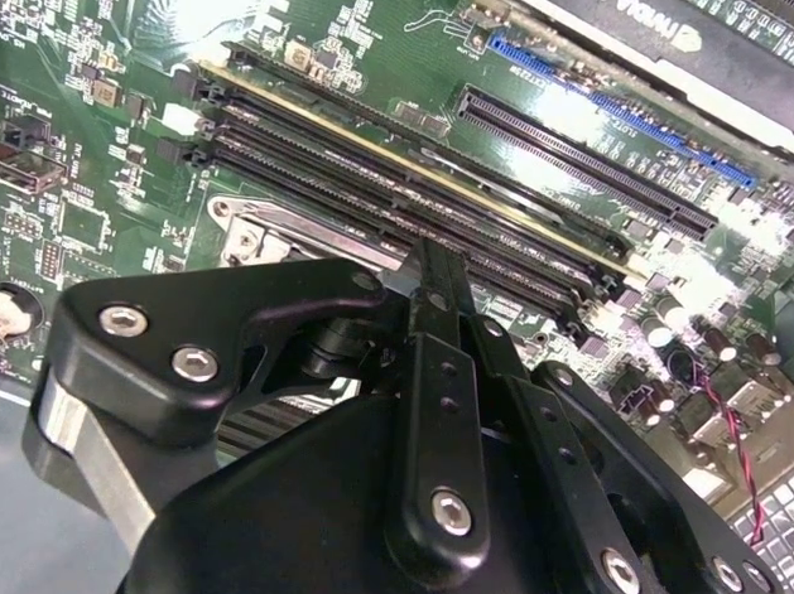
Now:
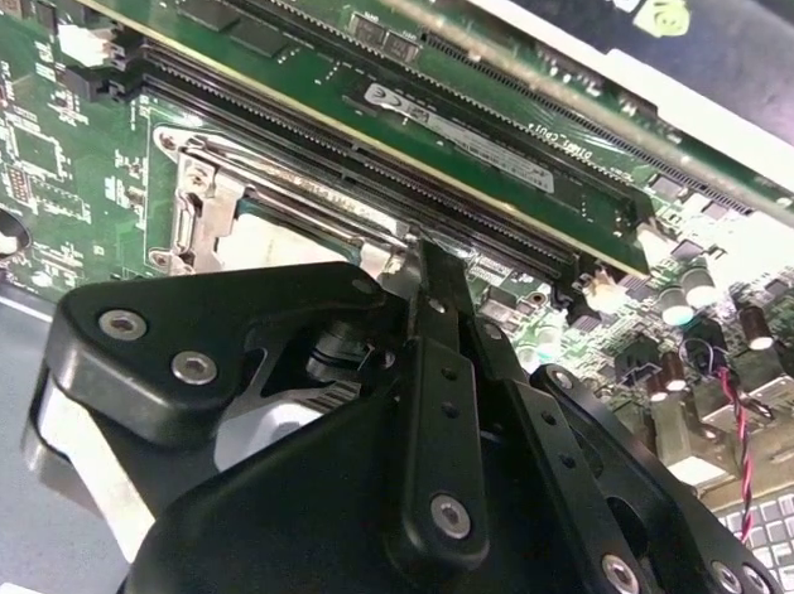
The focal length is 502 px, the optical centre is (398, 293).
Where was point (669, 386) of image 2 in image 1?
[661, 407]
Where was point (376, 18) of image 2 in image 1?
[417, 105]
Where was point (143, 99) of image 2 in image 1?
[205, 173]
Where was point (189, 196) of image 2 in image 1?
[231, 258]
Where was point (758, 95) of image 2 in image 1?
[742, 84]
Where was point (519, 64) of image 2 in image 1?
[608, 68]
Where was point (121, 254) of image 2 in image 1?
hidden
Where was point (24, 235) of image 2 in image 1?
[39, 313]
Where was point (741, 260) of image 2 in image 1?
[698, 285]
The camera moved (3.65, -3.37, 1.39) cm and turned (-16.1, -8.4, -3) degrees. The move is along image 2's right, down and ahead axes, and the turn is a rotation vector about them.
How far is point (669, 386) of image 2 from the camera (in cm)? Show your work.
Match in image 1: (661, 407)
Lens distortion: small
Corrected for the turn = (661, 407) rotated by (16.1, 8.4, 3) degrees = (751, 284)
Parallax in y = 284 − 386 = -102 px
Pixels from centre = 284 − 293 = -9 px
Depth = (focal length × move down − pixels from centre × move ahead) ÷ parallax = (502 × (-3.37) − (-9) × 1.39) ÷ (-102) = (-1691.74 − (-12.51)) ÷ (-102) = -1679.23 ÷ (-102) = 16.5 cm
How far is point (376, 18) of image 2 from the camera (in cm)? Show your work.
Match in image 1: (417, 105)
Lens distortion: small
Corrected for the turn = (417, 105) rotated by (16.1, 8.4, 3) degrees = (518, -83)
Parallax in x = 518 − 376 = 142 px
Pixels from centre = 518 − 398 = 120 px
Depth = (focal length × move right − pixels from centre × move ahead) ÷ parallax = (502 × 3.65 − 120 × 1.39) ÷ 142 = (1832.3 − 166.8) ÷ 142 = 1665.5 ÷ 142 = 11.7 cm
